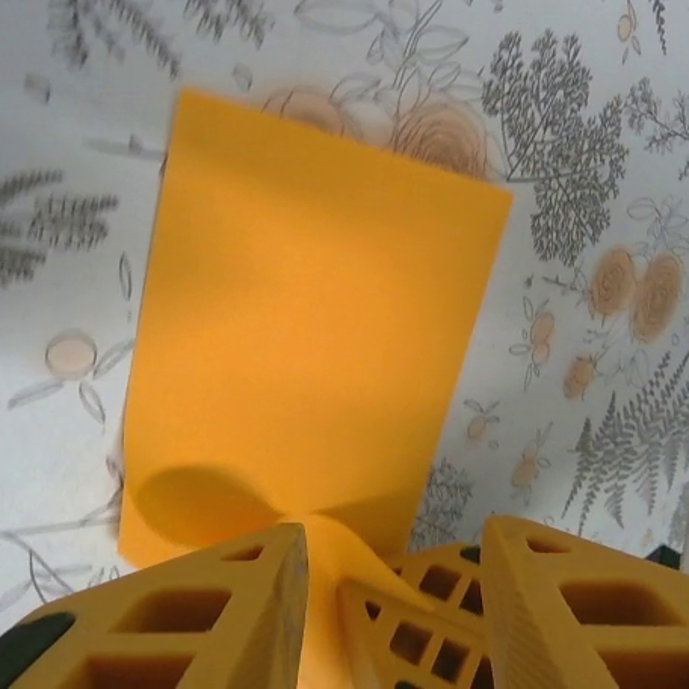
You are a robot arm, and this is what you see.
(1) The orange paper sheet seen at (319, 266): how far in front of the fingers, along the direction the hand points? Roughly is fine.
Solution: Approximately 7 centimetres.
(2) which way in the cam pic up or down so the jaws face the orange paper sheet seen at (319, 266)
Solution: The gripper should go up.
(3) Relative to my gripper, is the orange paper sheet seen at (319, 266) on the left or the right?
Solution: Looks like left.
